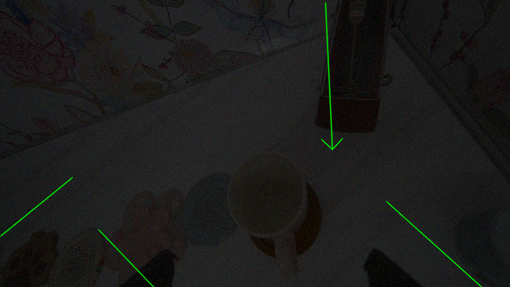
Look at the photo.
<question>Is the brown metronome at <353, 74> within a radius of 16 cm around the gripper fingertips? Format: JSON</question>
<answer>{"estimate": false}</answer>
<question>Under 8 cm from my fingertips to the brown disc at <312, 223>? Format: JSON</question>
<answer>{"estimate": false}</answer>
